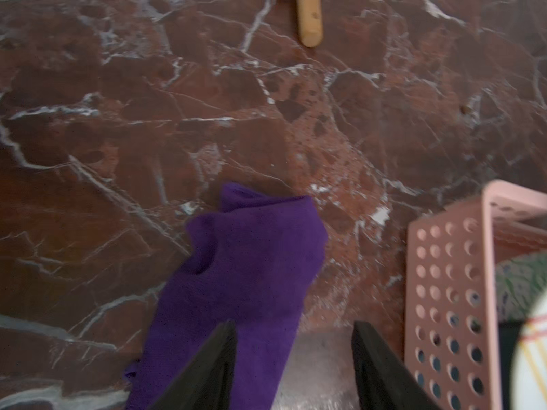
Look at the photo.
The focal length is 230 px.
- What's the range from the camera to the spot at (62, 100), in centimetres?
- 19.3 centimetres
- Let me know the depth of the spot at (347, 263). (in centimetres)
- 19.9 centimetres
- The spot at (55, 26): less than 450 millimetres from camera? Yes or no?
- yes
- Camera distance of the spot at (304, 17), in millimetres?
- 226 millimetres
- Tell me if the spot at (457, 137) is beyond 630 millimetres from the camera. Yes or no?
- no
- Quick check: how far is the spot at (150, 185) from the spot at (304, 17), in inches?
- 8.2 inches
